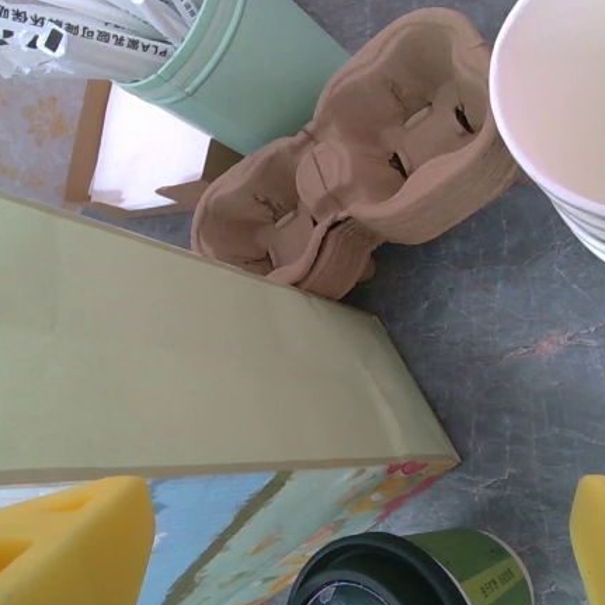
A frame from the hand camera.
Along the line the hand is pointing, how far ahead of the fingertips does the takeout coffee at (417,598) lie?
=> ~5.8 cm
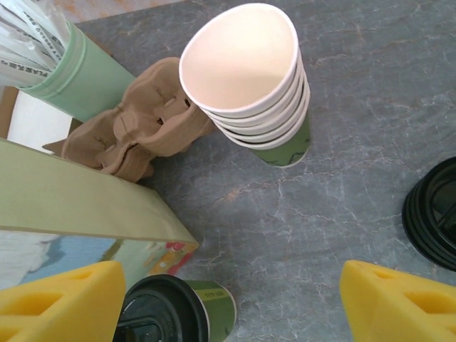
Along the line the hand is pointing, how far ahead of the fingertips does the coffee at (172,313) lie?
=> ~7.2 cm
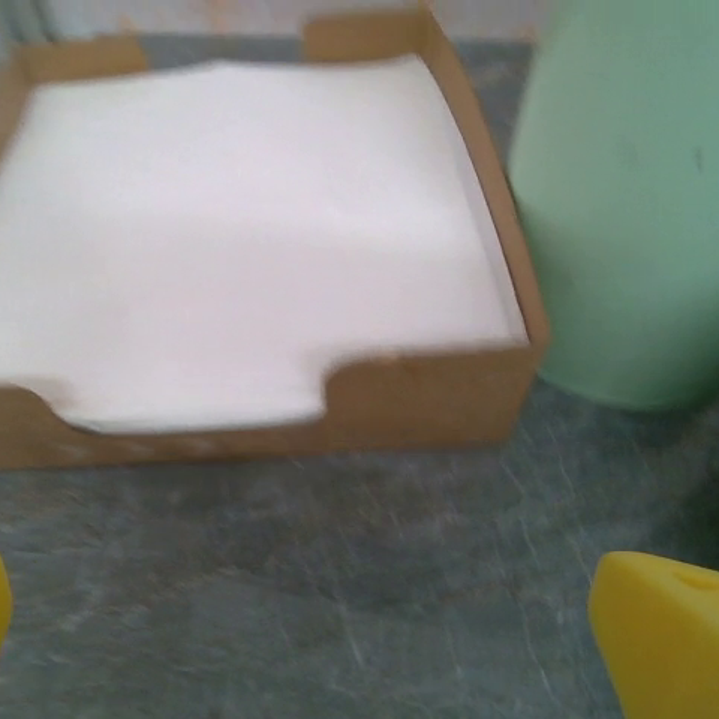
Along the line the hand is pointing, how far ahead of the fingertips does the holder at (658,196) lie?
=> ~8.6 cm
